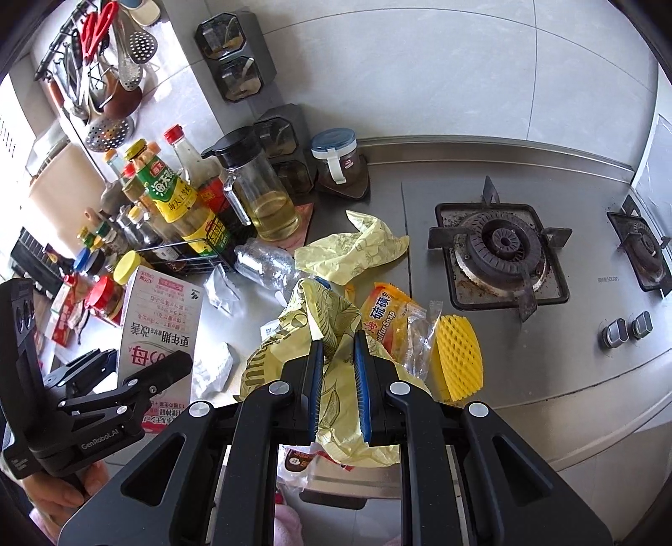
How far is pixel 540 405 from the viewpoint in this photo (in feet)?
0.671

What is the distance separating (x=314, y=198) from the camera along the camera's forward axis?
0.486 m

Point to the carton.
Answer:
(164, 319)

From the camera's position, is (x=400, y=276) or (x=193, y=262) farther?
(x=193, y=262)

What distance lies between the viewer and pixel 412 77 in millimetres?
355

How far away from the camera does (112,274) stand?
1.213 feet

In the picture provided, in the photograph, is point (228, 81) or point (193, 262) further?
point (193, 262)

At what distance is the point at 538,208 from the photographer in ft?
1.134

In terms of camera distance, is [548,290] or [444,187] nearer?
[548,290]

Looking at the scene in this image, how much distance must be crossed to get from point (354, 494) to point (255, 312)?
283mm

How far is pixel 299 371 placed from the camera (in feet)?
0.285

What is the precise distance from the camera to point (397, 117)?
0.434 m

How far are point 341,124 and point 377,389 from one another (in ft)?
1.698

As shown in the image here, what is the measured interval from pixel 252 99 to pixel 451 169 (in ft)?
1.410

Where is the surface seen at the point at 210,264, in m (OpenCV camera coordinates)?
(-0.224, -0.021, 0.427)

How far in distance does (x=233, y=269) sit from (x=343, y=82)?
39.7 cm

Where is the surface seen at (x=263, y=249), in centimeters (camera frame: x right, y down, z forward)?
(-10.1, -3.7, 35.5)

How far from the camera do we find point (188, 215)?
12.95 inches
